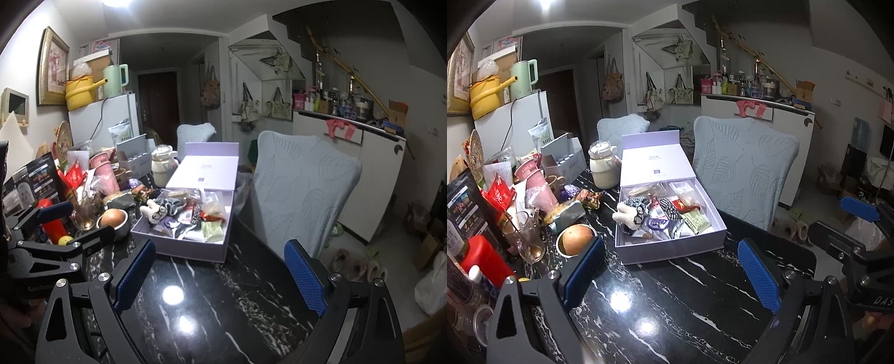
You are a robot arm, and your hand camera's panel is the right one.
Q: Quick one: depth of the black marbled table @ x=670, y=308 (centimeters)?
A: 24.3 centimeters.
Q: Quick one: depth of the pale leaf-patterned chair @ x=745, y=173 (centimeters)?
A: 61.3 centimeters.
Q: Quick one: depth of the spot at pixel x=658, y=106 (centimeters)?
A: 211.0 centimeters.
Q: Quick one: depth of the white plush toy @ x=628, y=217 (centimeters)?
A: 34.2 centimeters.
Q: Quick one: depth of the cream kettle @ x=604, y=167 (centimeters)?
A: 52.5 centimeters.
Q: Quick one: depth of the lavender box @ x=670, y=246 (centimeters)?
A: 31.5 centimeters.
